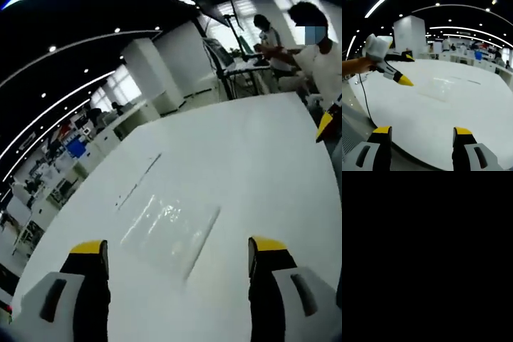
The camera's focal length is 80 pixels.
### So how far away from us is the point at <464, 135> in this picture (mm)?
71 mm

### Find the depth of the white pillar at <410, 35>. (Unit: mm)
2335 mm

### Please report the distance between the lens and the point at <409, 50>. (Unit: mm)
2574 mm

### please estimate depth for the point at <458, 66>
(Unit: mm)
933 mm

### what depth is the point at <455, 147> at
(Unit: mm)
65 mm

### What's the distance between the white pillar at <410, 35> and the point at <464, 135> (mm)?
3043 mm

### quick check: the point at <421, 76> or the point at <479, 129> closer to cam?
the point at <479, 129>

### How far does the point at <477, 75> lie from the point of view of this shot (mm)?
663 mm

